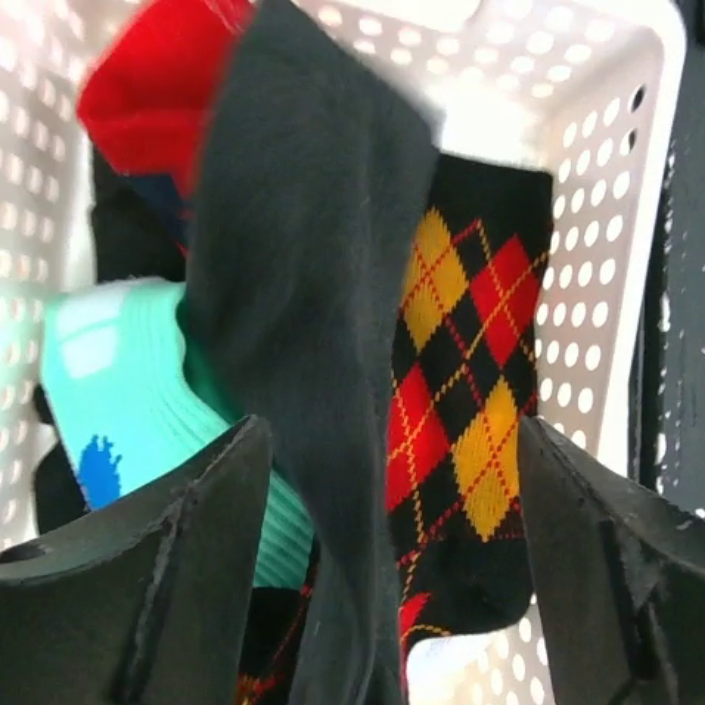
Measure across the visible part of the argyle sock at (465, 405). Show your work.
Actual size: about 18.7 cm
Opposite edges: (454, 633), (478, 164)
Size in pixels = sqrt((478 - 454)^2 + (633 - 164)^2) = 470 px
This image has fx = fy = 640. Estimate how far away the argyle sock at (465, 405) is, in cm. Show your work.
Distance = focal length * actual size / size in pixels = 640 * 18.7 / 470 = 25.5 cm
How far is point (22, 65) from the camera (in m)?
0.193
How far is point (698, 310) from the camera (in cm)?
29.8
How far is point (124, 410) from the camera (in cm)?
19.6
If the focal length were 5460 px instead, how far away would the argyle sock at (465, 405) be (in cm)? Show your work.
Distance = focal length * actual size / size in pixels = 5460 * 18.7 / 470 = 217.2 cm
